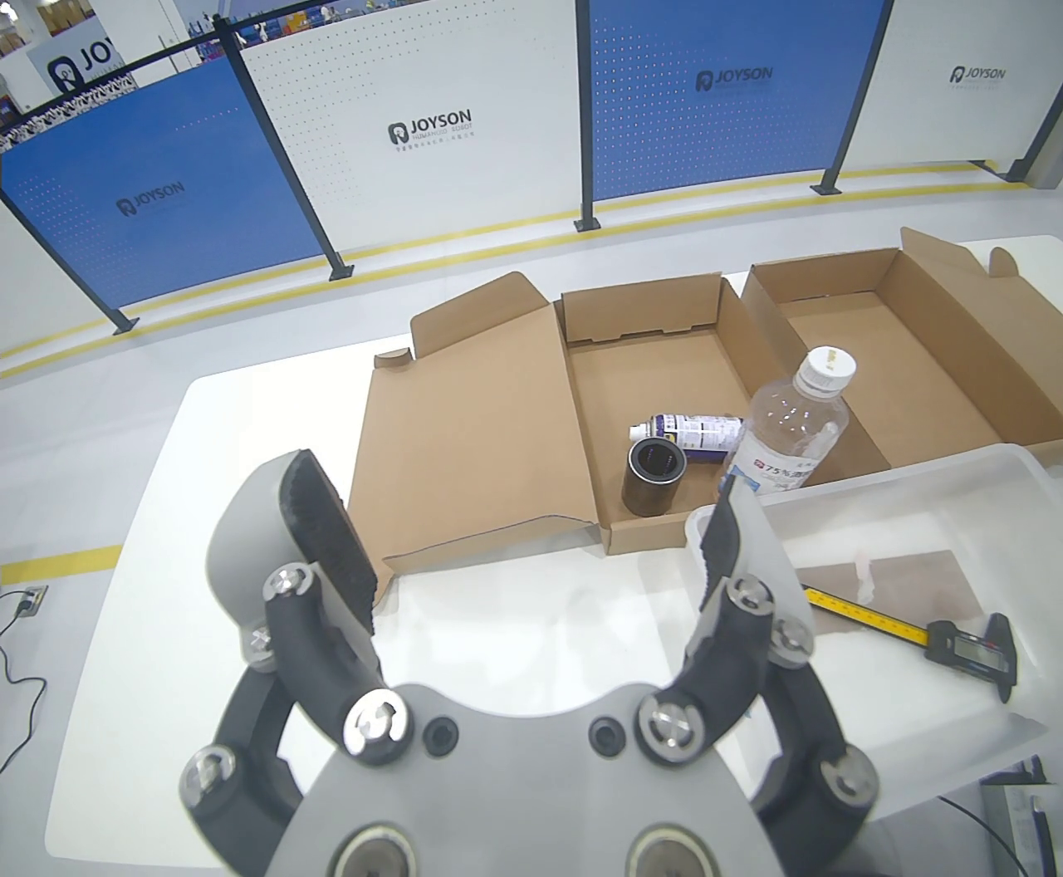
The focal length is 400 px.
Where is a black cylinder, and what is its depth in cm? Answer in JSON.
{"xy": [654, 464], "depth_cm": 37.5}
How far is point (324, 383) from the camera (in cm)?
57.3
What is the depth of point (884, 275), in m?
0.52
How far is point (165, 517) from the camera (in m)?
0.48
